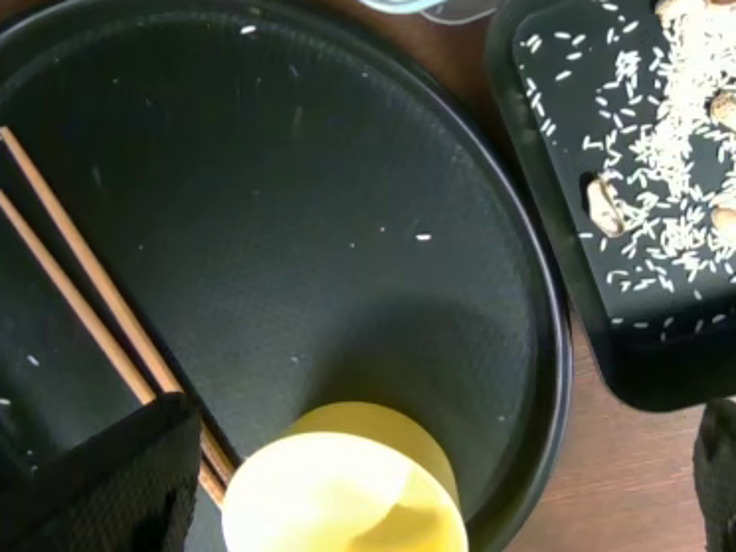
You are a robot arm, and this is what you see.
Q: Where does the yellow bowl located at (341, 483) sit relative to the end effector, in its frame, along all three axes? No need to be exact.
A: left by 0.06 m, down by 0.22 m, forward by 0.18 m
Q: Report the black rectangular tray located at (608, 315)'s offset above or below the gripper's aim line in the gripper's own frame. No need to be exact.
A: down by 0.11 m
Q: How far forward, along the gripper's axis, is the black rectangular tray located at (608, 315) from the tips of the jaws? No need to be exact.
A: 0.18 m
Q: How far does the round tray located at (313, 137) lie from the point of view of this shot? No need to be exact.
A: 0.30 m
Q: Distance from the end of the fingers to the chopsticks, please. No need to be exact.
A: 0.30 m
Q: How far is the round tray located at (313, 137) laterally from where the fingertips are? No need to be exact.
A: left by 0.06 m
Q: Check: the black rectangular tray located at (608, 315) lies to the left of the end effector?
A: no
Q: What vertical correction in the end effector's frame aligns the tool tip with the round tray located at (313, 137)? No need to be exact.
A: down by 0.03 m
